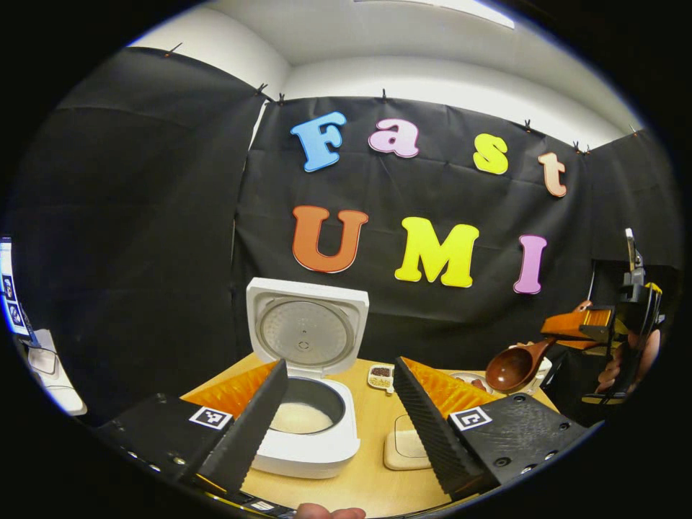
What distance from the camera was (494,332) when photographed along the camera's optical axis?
78.0 centimetres

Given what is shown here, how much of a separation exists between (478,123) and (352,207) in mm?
781

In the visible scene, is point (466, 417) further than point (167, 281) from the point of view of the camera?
No

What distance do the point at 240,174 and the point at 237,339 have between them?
87.1 centimetres

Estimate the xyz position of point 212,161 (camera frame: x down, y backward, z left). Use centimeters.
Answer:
(-45.2, -73.3, 54.1)

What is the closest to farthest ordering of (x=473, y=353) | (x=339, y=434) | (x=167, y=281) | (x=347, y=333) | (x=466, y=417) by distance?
1. (x=466, y=417)
2. (x=339, y=434)
3. (x=347, y=333)
4. (x=167, y=281)
5. (x=473, y=353)

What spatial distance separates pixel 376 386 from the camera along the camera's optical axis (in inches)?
22.43

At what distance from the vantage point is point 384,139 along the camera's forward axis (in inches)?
33.87

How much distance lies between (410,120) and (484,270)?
811mm

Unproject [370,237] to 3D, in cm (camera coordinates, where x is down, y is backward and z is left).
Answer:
(-9.8, -89.3, -9.5)

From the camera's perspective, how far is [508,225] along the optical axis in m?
0.783

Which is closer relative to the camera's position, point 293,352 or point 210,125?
point 293,352

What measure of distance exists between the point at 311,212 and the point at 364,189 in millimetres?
239

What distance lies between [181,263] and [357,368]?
75.8cm

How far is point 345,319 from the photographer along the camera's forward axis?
0.404 meters

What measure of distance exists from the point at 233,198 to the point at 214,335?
27.15 inches

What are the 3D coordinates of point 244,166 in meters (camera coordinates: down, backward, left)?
(-0.496, -0.926, 0.477)

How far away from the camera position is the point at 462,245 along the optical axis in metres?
0.829

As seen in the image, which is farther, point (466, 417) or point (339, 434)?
point (339, 434)

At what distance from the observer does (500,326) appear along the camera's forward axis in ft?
2.537

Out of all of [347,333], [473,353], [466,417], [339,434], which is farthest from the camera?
[473,353]

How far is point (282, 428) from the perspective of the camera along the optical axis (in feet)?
1.085

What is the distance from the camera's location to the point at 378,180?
883mm
